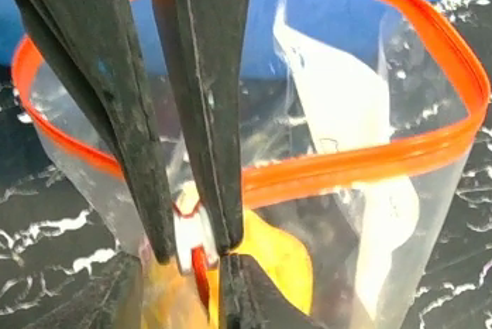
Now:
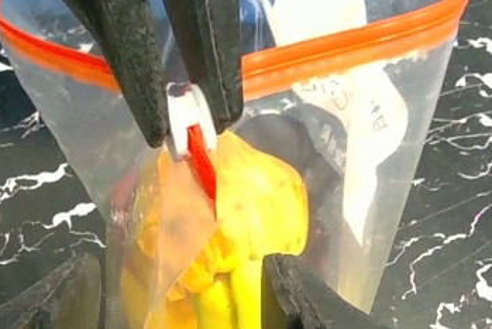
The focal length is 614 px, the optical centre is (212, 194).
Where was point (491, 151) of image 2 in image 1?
out of view
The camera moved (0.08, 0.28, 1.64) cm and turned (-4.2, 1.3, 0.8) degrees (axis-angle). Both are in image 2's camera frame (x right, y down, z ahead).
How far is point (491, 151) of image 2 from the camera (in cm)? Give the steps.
In image 1: out of view, so can't triangulate
Estimated depth: about 47.3 cm
